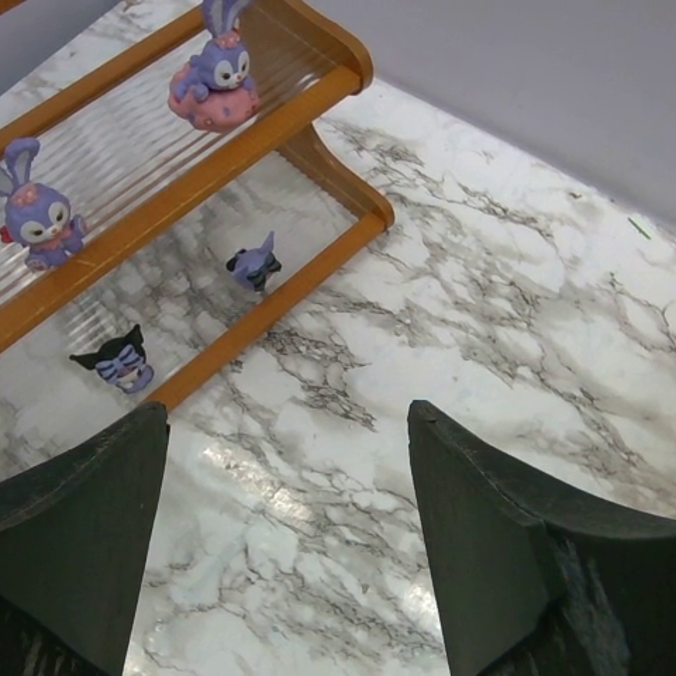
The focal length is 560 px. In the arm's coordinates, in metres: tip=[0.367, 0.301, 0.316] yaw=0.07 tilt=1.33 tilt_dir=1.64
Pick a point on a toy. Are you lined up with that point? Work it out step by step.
Toy: at (40, 224)
Going straight down, the gripper lands at: (308, 543)
Gap right in the picture ≈ -0.142 m
Gap up in the picture ≈ 0.146 m
Picture right, in the arm's axes = (cos(yaw), sin(yaw)) = (cos(0.07), sin(0.07)) = (0.998, 0.070)
Picture up, in the arm's axes = (-sin(yaw), cos(yaw)) = (-0.070, 0.998)
Move = gap right × picture right + gap up × picture up = -0.142 × (0.998, 0.070) + 0.146 × (-0.070, 0.998) = (-0.152, 0.136) m
Goal = tip + move = (0.367, 0.301) + (-0.152, 0.136) = (0.215, 0.437) m
Length of the move = √((-0.152)² + 0.136²) = 0.204 m
Lined up (within 0.02 m)? 0.204 ≥ 0.02, so no
